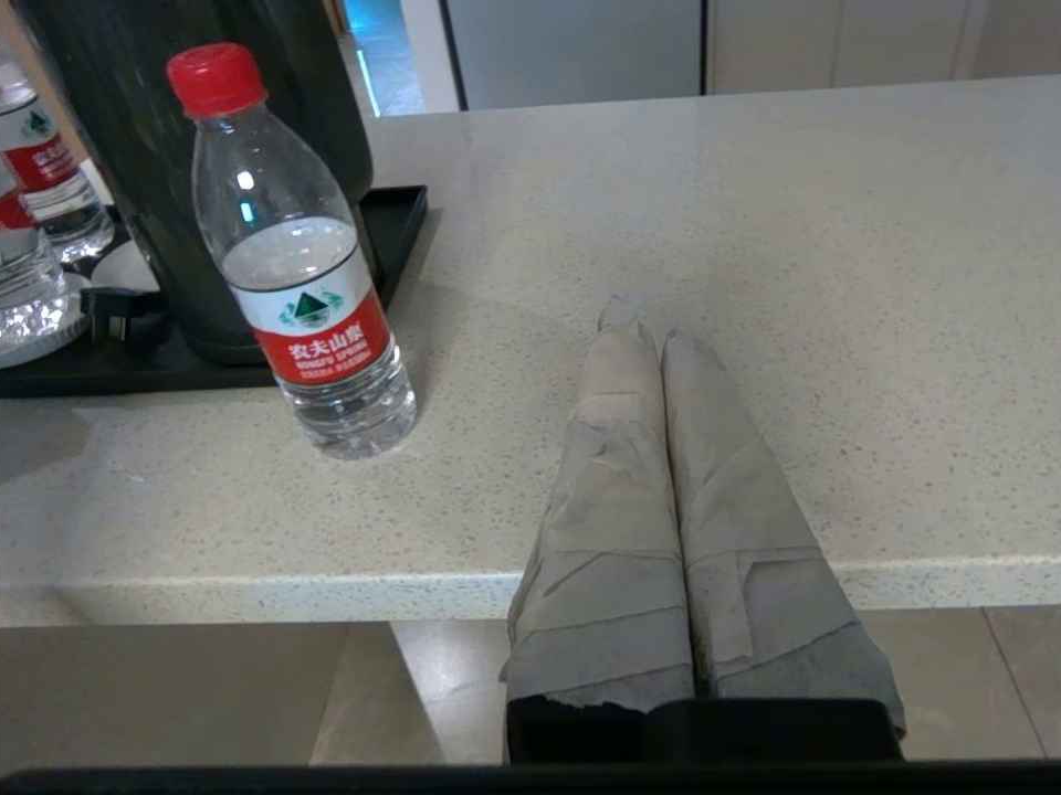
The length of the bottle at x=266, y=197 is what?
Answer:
Estimated 20.2 cm.
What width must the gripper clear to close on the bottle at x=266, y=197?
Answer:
About 6.2 cm, judging by the image.
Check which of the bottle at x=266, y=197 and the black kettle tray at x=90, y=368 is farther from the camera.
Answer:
I think the black kettle tray.
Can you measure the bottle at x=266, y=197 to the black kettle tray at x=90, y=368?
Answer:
Looks like 27.4 cm.
